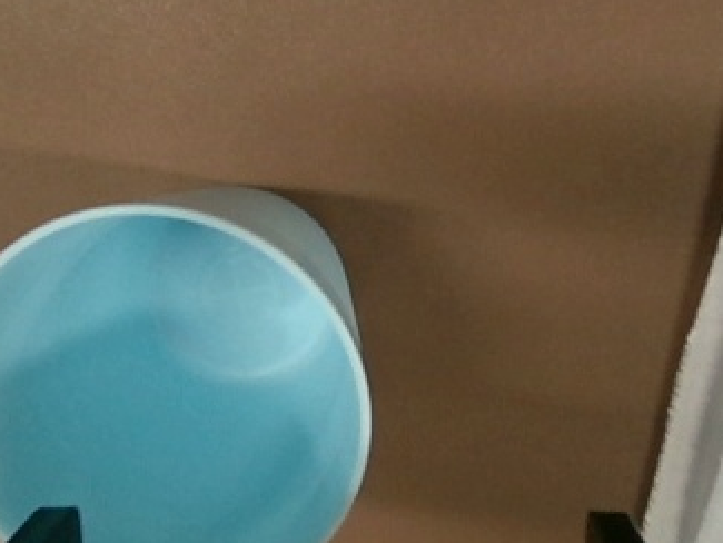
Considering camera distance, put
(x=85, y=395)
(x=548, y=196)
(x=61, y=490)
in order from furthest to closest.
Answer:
(x=548, y=196) → (x=85, y=395) → (x=61, y=490)

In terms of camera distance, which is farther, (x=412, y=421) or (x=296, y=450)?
(x=412, y=421)

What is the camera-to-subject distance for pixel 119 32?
0.22 meters

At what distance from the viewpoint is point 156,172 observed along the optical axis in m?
0.23

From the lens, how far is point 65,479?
0.18m

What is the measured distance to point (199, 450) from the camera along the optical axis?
211 millimetres

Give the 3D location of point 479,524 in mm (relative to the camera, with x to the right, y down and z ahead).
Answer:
(33, 71, 245)

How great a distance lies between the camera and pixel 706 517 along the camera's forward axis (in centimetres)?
24.0

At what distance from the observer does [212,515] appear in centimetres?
19.0

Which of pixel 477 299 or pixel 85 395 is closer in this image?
pixel 85 395

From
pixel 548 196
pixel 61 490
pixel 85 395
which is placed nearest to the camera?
pixel 61 490

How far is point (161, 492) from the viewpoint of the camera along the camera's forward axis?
193mm

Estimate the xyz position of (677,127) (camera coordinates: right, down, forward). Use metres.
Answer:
(0.080, -0.036, 0.215)

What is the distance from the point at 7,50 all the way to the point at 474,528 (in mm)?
179

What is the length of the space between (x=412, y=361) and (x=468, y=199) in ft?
0.15

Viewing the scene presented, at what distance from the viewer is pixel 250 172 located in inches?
8.80

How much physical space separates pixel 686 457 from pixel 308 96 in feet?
0.46

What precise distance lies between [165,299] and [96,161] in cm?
4.0

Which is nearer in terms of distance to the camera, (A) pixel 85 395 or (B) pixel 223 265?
(A) pixel 85 395

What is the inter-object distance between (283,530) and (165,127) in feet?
0.34

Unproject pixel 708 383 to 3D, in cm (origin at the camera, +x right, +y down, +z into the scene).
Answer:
(9.4, 3.0, 23.0)

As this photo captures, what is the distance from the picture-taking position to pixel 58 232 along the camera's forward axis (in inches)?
6.79

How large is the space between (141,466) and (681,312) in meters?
0.14
